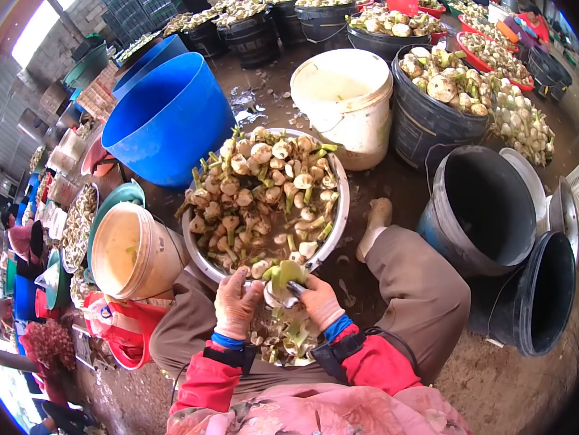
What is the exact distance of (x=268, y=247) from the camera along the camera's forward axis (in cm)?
65.8

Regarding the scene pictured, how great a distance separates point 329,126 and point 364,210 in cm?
33.5

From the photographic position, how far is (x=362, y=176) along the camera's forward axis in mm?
839

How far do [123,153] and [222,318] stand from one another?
0.722 meters

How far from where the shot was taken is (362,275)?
2.338ft

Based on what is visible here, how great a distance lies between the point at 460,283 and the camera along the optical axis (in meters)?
0.278

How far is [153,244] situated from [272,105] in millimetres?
929

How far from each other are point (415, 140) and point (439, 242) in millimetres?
373

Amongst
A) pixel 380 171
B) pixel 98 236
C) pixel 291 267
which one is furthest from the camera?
pixel 380 171

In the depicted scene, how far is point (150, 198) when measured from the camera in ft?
3.569

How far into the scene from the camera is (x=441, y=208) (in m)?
0.396

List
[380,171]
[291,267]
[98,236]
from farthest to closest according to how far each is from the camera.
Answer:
[380,171]
[98,236]
[291,267]

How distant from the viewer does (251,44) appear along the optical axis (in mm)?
1080

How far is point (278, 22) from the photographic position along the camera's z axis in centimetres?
125.4

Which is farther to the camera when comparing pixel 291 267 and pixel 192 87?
pixel 192 87

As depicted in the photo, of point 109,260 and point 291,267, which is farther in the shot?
point 109,260

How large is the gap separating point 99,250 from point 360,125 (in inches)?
38.11

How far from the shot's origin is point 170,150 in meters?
0.710

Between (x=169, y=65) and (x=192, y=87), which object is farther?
(x=169, y=65)

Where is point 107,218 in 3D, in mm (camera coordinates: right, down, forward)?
(-629, 7, 581)

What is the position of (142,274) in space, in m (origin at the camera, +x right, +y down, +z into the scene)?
(-0.394, 0.156, 0.490)

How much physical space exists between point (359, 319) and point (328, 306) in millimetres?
311

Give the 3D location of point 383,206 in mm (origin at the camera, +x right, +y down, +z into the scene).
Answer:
(318, -35, 705)
